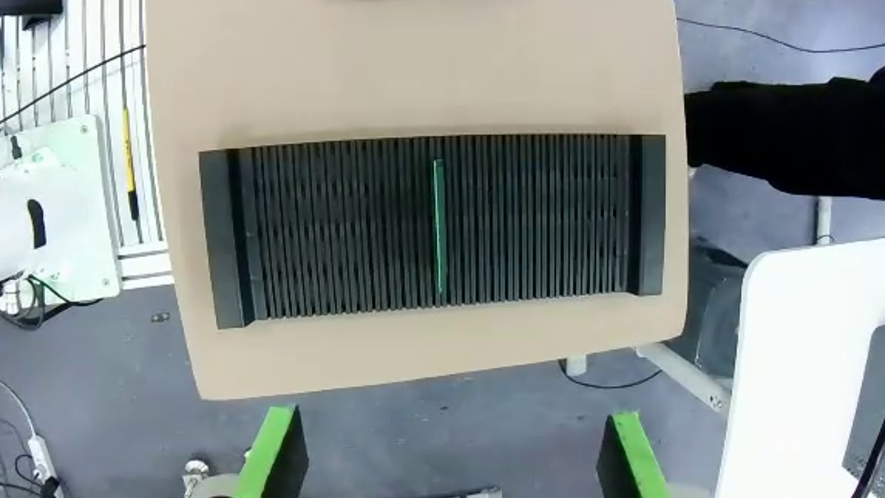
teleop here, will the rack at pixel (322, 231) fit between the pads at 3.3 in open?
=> nope
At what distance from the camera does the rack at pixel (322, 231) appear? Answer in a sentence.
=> The rack at pixel (322, 231) sits about 21.5 in away.
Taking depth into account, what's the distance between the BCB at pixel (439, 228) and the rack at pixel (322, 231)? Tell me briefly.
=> Roughly 4.7 in.
